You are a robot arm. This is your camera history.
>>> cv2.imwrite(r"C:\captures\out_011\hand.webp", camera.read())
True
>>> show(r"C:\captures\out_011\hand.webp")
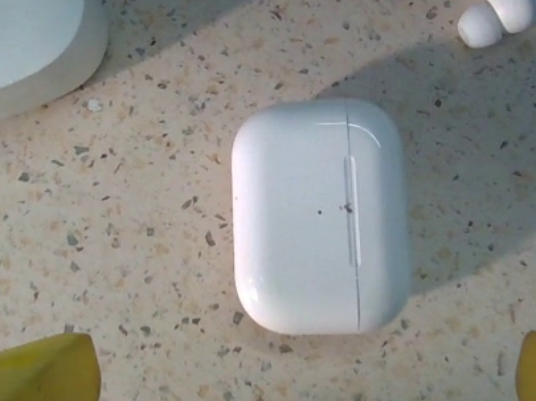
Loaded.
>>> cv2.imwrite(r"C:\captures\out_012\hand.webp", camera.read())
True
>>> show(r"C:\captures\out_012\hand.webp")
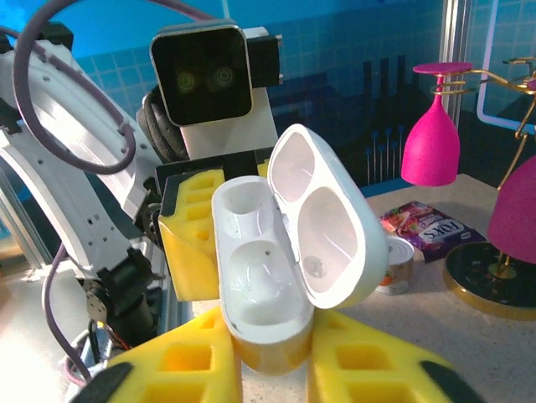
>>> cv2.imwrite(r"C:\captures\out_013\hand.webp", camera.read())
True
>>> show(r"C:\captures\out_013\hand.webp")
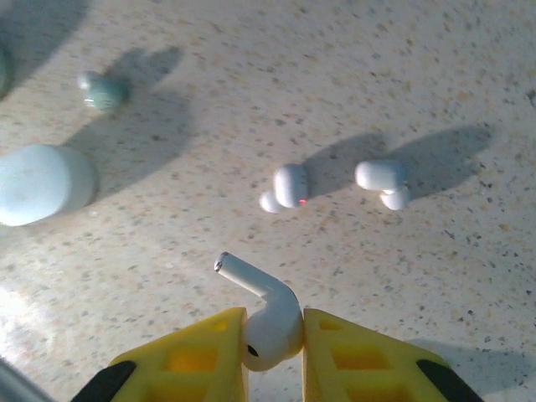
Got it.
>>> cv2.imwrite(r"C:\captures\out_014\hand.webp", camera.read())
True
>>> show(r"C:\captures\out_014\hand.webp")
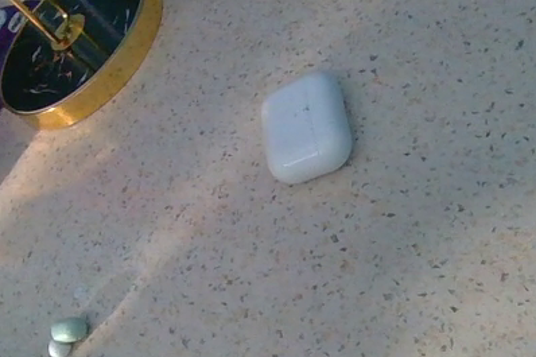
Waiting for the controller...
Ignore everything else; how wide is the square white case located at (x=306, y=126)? Somewhere near 4.4 cm.
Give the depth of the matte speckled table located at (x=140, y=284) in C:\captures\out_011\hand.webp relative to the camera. That's 14.3 cm.
